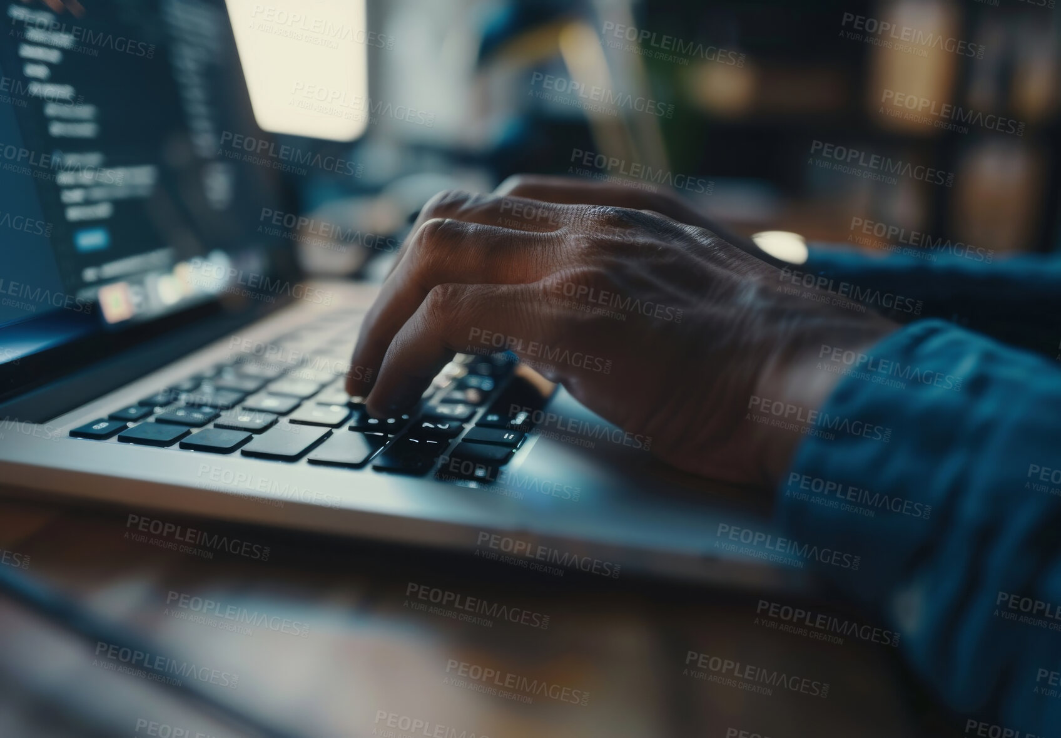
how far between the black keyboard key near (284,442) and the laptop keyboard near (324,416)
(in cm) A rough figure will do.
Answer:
about 2 centimetres
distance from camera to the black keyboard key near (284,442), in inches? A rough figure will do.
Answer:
about 8 inches
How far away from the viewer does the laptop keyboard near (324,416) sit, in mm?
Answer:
about 225 millimetres
